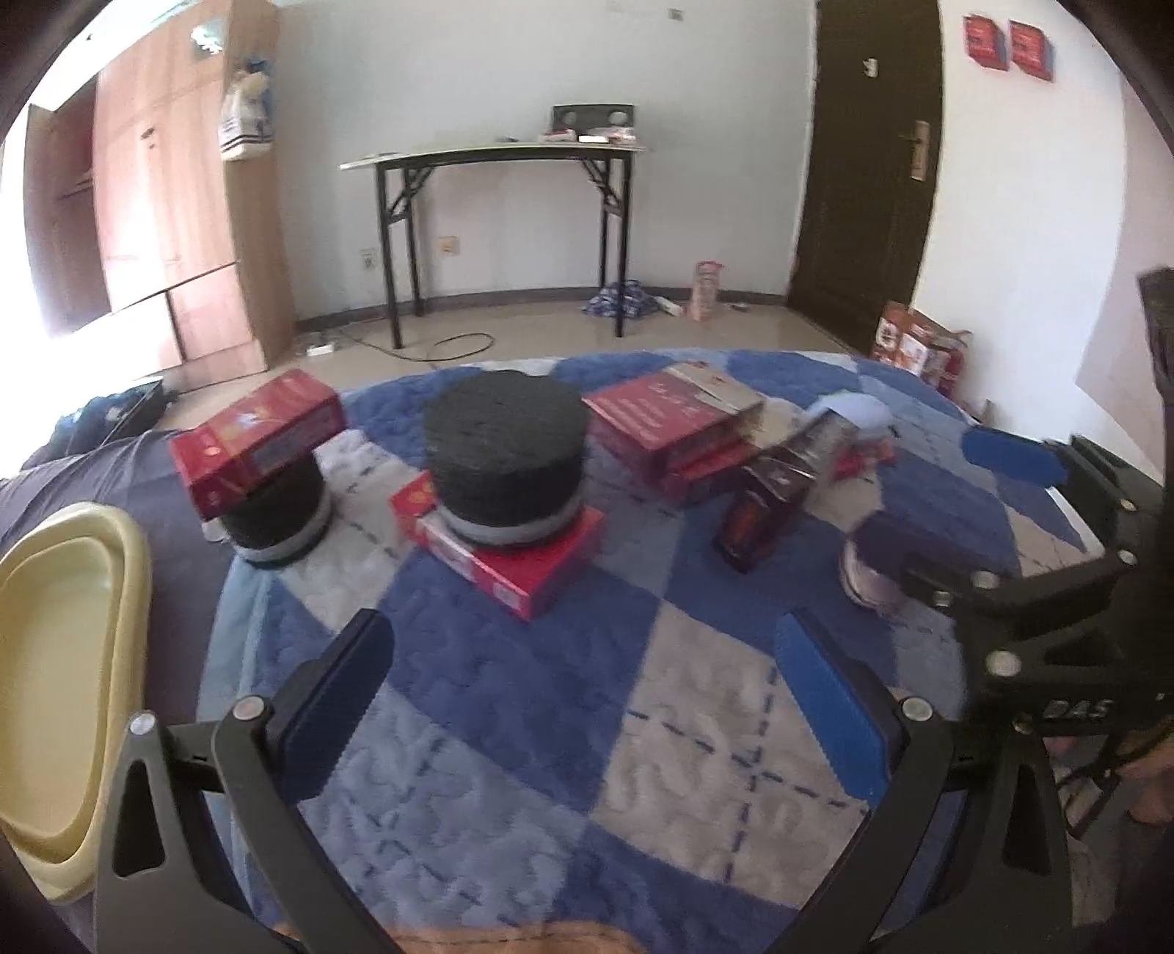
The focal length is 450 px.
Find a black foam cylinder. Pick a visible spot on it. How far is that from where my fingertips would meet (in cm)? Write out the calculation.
Where the fingertips would meet: at (584, 600), depth: about 13.1 cm
Black foam cylinder: at (507, 463), depth: about 15.2 cm
Ahead = object depth - fingertip depth = 15.2 - 13.1 = 2.1 cm
Right of the fingertips: about -2.6 cm
Down from the fingertips: about -4.1 cm
Total distance = sqrt(ahead^2 + right^2 + down^2) = sqrt(2.1^2 + (-2.6)^2 + (-4.1)^2) = 5.3 cm
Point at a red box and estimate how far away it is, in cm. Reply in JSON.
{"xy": [529, 566], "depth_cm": 17.6}
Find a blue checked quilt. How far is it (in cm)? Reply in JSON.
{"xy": [514, 734], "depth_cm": 15.0}
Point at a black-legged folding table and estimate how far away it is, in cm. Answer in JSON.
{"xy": [513, 153], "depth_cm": 116.6}
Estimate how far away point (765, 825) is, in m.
0.12
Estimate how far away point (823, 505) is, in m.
0.24
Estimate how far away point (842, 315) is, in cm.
165.7
